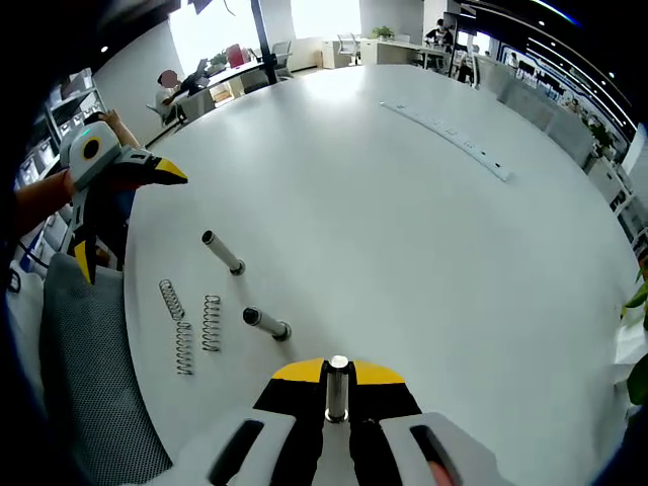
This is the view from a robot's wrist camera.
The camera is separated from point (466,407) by 4.8 inches.
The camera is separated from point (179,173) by 7.2 inches.
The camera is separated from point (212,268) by 7.9 inches.
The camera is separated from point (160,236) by 9.3 inches.
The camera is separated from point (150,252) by 8.8 inches.
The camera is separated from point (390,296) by 6.9 inches.
